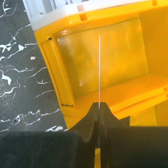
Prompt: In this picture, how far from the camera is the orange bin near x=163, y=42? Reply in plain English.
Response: Approximately 0.21 m.

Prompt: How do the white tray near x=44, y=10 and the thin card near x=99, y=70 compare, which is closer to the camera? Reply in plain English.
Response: It looks like the white tray is nearer.

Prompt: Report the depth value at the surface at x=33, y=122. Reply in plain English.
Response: About 0.25 m.

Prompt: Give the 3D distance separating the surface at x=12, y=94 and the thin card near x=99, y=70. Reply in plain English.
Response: It comes to 0.14 m.

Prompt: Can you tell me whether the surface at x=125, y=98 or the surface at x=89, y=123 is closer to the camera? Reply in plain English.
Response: Closer: the surface at x=89, y=123

